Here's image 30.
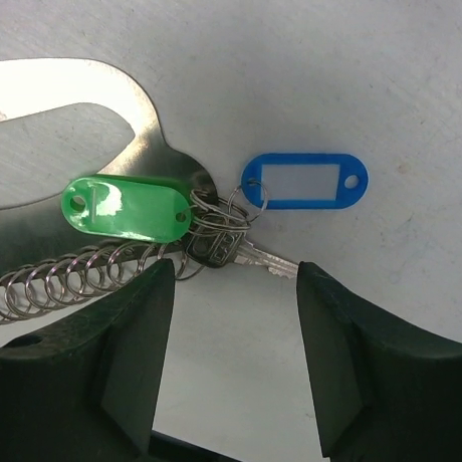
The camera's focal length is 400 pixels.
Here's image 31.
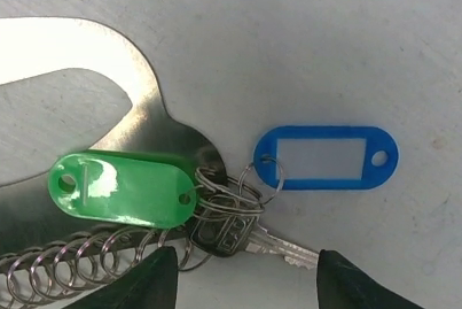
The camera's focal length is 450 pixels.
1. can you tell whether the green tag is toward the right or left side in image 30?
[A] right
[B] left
B
